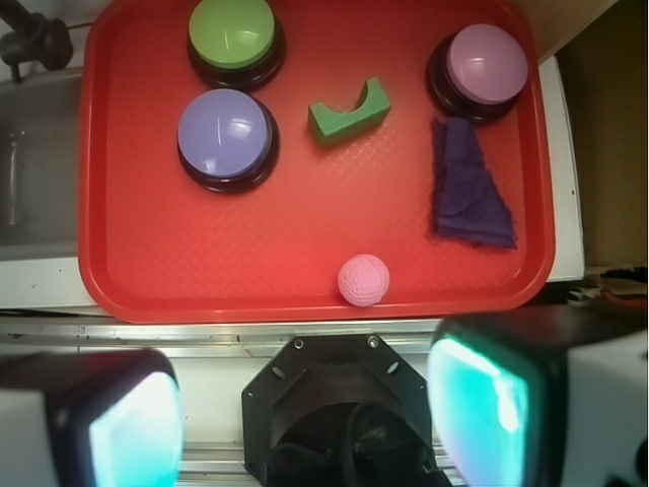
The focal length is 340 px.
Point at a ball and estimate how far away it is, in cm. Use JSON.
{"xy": [364, 279], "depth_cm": 25.6}
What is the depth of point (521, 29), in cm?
28.7
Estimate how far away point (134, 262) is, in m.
0.291
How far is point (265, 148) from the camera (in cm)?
26.8
